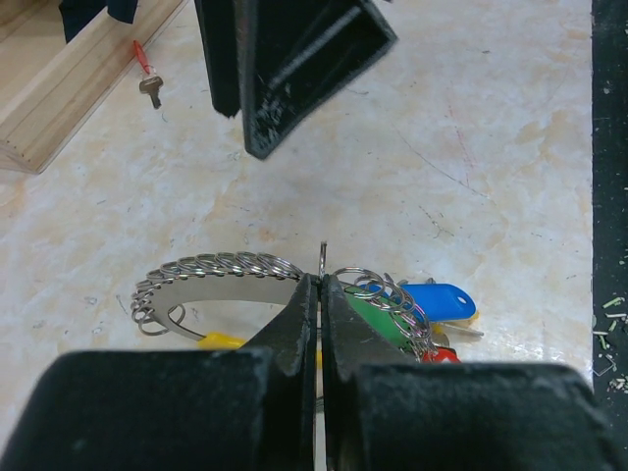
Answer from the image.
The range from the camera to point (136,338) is 0.25 metres.
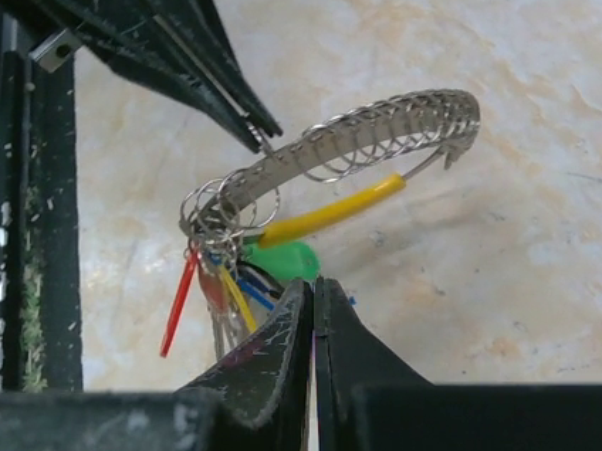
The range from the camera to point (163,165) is 0.34 metres.
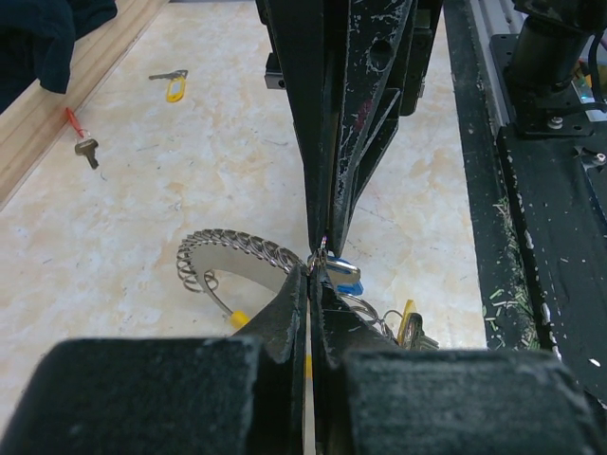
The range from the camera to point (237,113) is 0.43 metres.
